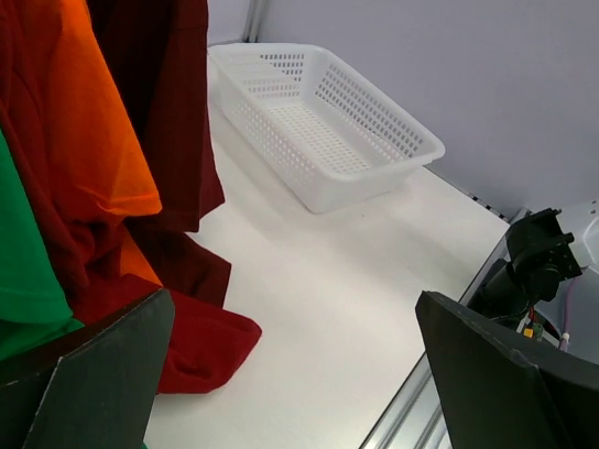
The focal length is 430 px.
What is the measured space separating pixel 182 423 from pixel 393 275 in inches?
13.43

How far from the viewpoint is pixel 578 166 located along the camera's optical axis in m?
0.751

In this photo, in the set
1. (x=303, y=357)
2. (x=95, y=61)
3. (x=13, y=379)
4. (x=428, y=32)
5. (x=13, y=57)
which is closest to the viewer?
(x=13, y=379)

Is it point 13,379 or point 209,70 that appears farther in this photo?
point 209,70

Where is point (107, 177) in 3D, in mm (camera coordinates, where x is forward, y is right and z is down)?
(308, -137, -33)

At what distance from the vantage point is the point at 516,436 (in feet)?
0.266

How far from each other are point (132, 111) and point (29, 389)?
1.160 feet

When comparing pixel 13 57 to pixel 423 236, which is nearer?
pixel 13 57

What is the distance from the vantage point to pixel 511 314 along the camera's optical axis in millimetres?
568

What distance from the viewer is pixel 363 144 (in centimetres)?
79.4

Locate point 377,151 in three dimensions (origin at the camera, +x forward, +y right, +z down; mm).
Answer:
(779, 140, -131)

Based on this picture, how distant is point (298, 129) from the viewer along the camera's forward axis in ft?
2.611

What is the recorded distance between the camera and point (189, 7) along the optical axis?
0.330 m

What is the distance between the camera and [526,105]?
0.762 m

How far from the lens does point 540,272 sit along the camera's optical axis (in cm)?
50.7

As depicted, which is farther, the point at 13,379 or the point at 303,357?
the point at 303,357

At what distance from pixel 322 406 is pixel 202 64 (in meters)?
0.339

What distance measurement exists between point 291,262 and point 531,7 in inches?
22.68

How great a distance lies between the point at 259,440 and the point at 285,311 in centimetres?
15.0

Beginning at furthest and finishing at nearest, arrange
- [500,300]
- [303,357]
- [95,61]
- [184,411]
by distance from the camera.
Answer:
1. [500,300]
2. [303,357]
3. [184,411]
4. [95,61]

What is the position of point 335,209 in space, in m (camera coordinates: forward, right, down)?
(0.661, 0.055, -0.022)

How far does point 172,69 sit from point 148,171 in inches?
3.42

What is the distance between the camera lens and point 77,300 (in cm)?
35.6
